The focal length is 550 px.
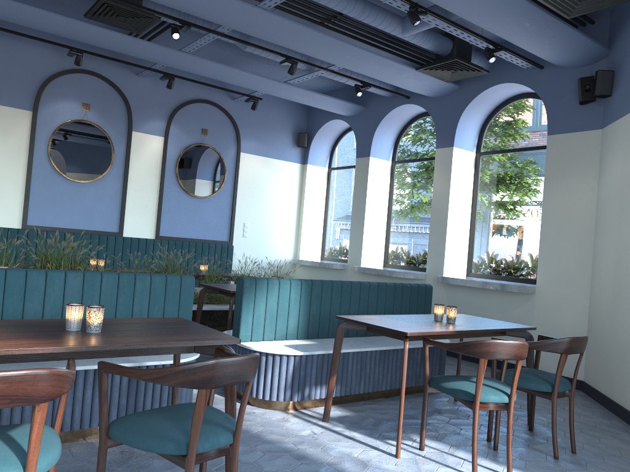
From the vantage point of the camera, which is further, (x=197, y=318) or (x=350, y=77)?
(x=350, y=77)

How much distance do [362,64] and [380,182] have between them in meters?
2.53

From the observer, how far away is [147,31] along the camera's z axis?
7.25m

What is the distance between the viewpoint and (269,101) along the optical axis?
926 cm

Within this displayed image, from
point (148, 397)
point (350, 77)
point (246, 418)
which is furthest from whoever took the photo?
point (350, 77)

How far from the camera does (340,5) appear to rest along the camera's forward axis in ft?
17.4

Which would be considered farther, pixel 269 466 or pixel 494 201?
pixel 494 201

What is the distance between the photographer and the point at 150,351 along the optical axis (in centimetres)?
251

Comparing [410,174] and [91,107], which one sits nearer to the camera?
[91,107]

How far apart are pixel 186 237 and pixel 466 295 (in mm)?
4262

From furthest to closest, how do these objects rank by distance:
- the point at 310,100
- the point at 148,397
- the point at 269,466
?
the point at 310,100 > the point at 148,397 > the point at 269,466

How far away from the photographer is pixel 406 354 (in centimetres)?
334

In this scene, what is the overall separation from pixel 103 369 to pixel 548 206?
5.21 m

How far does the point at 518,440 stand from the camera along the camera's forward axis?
380 cm

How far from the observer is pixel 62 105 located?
7302 mm

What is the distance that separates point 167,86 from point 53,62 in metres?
1.46

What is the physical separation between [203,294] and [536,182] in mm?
4188

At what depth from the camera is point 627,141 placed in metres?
4.95

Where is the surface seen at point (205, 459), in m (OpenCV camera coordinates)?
(-0.42, 0.87, 2.12)

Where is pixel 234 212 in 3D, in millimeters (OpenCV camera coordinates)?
(-1309, -386, 8896)

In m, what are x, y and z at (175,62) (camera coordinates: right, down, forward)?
(-1.75, -2.17, 6.84)

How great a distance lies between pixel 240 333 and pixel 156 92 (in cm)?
515

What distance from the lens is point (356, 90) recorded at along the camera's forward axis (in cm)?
720
